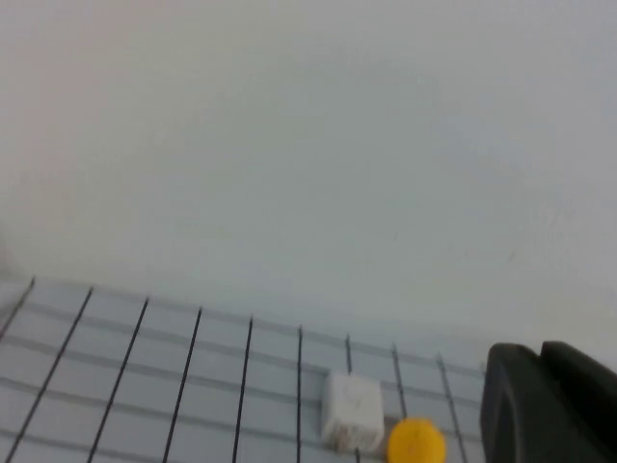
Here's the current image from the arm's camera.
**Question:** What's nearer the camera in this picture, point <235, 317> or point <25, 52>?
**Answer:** Point <25, 52>

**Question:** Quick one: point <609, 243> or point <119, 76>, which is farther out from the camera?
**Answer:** Point <609, 243>

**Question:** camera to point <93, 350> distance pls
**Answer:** 462 millimeters

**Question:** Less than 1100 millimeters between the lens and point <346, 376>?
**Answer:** Yes

